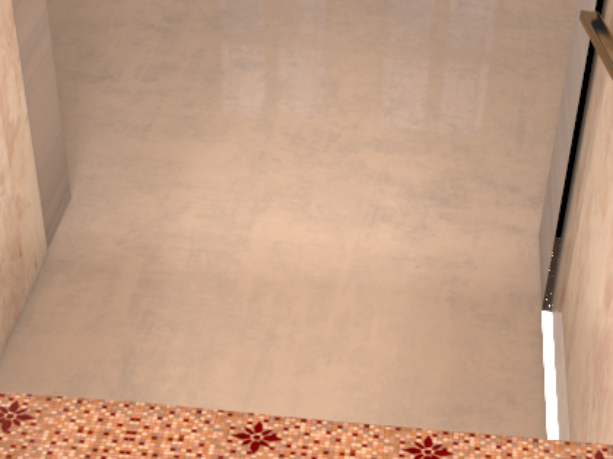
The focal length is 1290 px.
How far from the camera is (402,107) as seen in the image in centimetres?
1256

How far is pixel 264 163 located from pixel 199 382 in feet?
9.98

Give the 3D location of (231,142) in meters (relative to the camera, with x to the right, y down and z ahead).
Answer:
(-0.67, -0.76, 11.93)

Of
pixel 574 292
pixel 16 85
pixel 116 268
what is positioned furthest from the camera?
pixel 116 268

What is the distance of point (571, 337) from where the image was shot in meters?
8.56

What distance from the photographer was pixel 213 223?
10801mm

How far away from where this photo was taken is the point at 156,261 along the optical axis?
10.3 meters

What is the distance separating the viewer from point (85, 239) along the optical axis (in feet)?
34.7

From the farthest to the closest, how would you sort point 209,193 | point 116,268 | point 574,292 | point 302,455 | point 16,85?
point 209,193 > point 116,268 > point 16,85 > point 574,292 > point 302,455

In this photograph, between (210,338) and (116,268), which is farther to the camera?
(116,268)

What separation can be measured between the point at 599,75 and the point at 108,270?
13.2ft

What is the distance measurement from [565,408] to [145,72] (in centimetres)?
622

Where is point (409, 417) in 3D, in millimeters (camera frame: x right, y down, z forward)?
(710, 1286, 8808)

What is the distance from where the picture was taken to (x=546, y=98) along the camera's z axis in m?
12.8

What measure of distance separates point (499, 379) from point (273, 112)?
4221 millimetres

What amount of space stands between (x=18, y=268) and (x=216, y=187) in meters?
2.23

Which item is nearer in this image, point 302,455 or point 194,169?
point 302,455

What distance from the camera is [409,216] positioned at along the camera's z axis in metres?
11.0

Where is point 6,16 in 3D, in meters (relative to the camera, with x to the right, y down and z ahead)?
(-2.02, -1.40, 9.18)

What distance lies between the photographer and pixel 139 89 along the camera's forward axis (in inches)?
500

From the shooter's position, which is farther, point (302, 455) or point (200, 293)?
point (200, 293)

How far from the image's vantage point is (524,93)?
12849mm

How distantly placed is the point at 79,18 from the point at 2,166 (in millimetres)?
5102
